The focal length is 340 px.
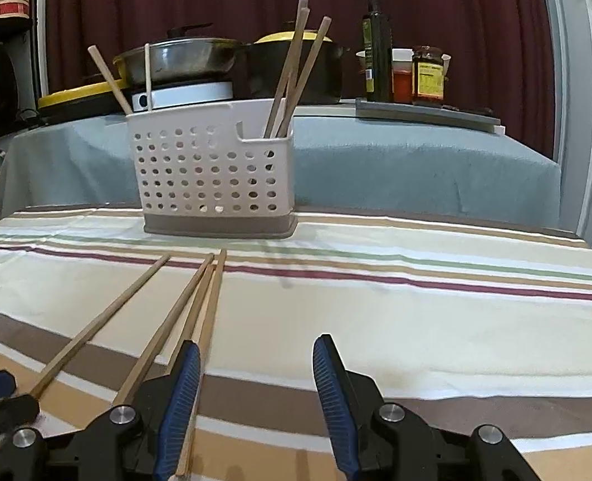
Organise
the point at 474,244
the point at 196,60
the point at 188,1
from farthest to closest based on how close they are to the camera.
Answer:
the point at 188,1 → the point at 196,60 → the point at 474,244

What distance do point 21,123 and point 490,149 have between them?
1331 mm

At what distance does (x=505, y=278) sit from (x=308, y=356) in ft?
0.704

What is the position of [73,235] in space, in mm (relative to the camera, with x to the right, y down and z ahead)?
(-300, -12, 391)

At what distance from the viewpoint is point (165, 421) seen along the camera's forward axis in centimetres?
7.3

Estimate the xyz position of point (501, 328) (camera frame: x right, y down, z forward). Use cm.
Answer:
(15.5, 6.1, 21.5)

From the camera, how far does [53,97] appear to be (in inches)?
25.87

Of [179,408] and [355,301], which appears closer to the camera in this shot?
[179,408]

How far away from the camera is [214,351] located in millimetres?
203

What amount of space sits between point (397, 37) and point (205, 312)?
101.3 cm

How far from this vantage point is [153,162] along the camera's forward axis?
0.354 meters

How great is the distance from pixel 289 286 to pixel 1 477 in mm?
245

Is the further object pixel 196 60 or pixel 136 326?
pixel 196 60

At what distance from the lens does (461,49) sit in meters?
0.837

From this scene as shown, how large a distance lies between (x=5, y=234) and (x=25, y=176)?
14.48 inches

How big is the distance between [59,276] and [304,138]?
423 millimetres

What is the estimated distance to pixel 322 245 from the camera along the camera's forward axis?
0.347m

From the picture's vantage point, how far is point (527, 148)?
0.515 metres

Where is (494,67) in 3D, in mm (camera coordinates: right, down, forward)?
(596, -514, 786)

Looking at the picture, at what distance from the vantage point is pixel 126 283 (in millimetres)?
280

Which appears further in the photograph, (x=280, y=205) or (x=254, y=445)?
(x=280, y=205)

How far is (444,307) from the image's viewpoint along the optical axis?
24.4cm

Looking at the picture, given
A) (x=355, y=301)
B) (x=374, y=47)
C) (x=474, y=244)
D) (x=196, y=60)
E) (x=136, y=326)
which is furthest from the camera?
(x=196, y=60)
